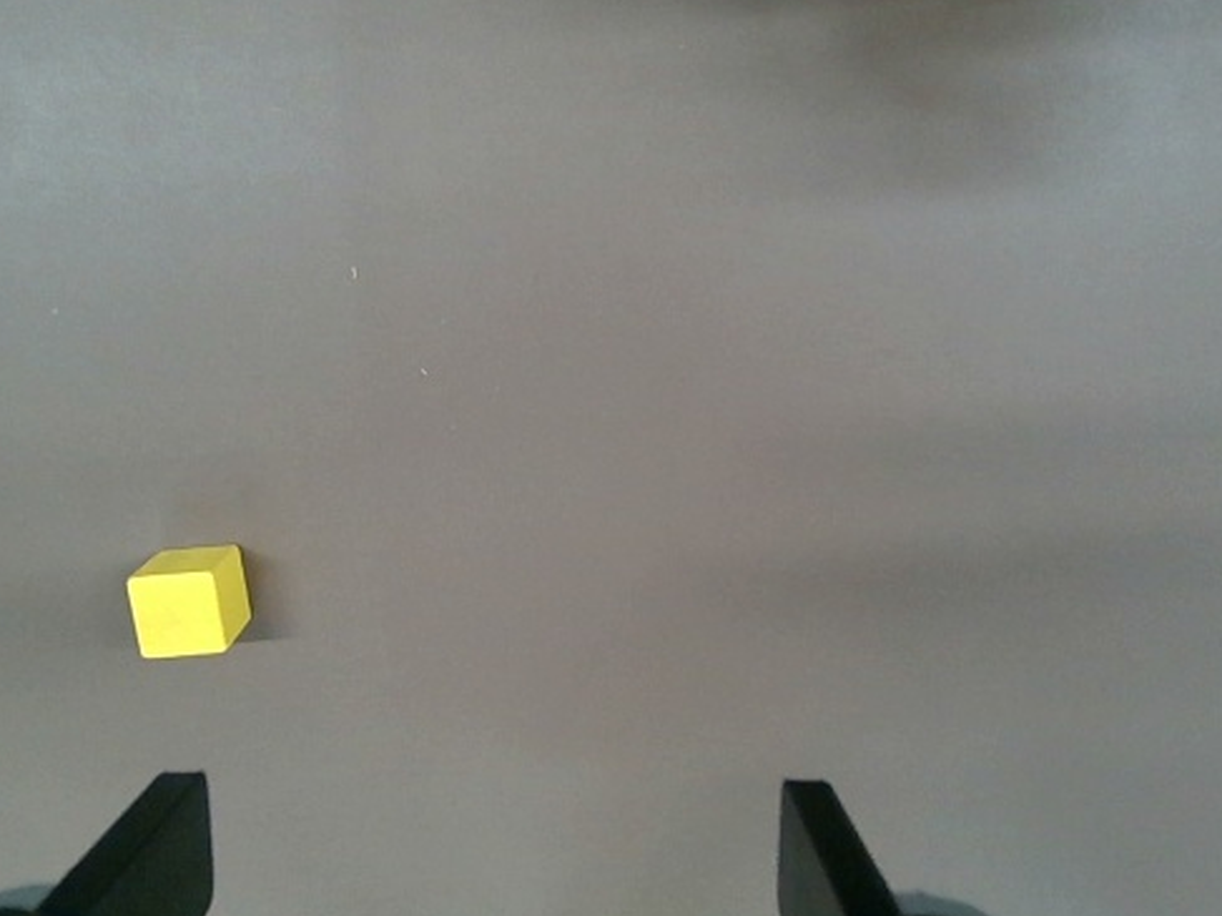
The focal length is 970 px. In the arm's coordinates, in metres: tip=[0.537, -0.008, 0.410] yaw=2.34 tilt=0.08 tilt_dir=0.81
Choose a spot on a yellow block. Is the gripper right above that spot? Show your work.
Yellow block: at (186, 596)
Going straight down, the gripper lands at: (540, 414)
Error right in the picture ≈ -0.197 m
Error up in the picture ≈ -0.093 m
Picture right, in the arm's axes = (cos(yaw), sin(yaw)) = (cos(2.34), sin(2.34)) = (-0.696, 0.718)
Picture up, in the arm's axes = (-sin(yaw), cos(yaw)) = (-0.718, -0.696)
Move = error right × picture right + error up × picture up = -0.197 × (-0.696, 0.718) + (-0.093) × (-0.718, -0.696) = (0.204, -0.077) m
New position = tip + move = (0.537, -0.008) + (0.204, -0.077) = (0.741, -0.085) m
Distance to move = √(0.204² + (-0.077)²) = 0.218 m
Lined up (within 0.02 m)? 0.218 ≥ 0.02, so no
